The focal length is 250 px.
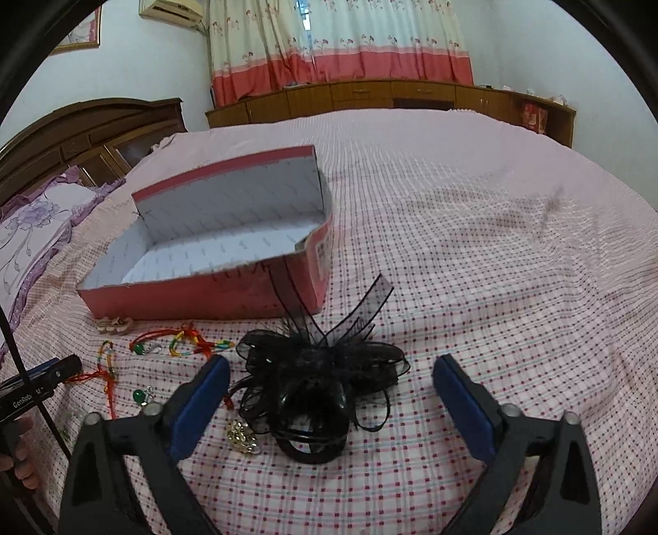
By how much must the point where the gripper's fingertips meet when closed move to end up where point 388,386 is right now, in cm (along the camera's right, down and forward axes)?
(2.8, 1.4, -1.2)

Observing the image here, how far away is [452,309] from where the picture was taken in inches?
5.53

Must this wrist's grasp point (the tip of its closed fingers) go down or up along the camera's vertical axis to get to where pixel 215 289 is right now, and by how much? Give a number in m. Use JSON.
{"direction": "up", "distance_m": 0.034}

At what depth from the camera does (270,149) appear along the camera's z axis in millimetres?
598

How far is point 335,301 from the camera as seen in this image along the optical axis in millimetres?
177

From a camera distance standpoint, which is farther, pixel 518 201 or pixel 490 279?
pixel 518 201

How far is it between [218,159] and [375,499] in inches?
31.78

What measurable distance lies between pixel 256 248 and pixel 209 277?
0.10 metres

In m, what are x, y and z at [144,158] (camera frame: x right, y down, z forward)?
(-0.863, -0.593, 0.827)

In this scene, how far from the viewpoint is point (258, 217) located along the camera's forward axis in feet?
0.97

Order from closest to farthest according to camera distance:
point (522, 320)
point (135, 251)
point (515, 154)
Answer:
point (522, 320), point (135, 251), point (515, 154)

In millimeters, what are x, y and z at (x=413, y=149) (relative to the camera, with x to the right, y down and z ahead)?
(165, -270, 427)

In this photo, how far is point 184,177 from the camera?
254 millimetres

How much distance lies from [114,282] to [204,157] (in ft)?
2.31

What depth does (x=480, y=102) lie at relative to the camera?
1.48 metres

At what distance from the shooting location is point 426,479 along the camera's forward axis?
0.08 meters

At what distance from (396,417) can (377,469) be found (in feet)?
0.09

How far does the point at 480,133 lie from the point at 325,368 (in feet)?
2.71

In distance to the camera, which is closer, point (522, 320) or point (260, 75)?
point (522, 320)

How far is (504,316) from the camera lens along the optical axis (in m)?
0.13

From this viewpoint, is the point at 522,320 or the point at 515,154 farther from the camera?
the point at 515,154

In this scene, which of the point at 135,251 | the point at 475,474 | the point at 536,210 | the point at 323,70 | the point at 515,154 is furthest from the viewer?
the point at 323,70

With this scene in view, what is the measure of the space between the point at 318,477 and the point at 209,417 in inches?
2.18

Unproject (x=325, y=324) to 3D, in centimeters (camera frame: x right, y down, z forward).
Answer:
(-0.2, 2.5, 16.2)

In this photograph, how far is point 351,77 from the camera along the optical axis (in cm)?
178.2

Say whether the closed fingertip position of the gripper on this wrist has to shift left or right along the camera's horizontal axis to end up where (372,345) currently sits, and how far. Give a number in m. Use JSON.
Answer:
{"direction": "right", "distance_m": 0.018}

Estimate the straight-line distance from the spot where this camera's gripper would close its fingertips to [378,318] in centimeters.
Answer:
4.5
